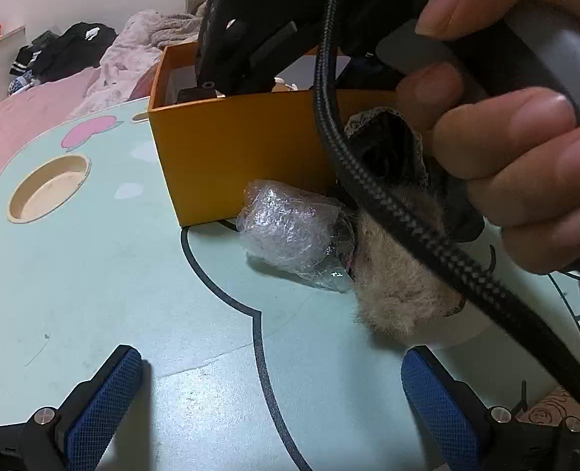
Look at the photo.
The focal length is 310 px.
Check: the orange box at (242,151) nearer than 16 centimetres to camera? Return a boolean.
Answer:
true
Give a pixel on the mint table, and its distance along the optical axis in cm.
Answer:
(71,300), 11.9 centimetres
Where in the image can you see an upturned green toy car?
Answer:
not in view
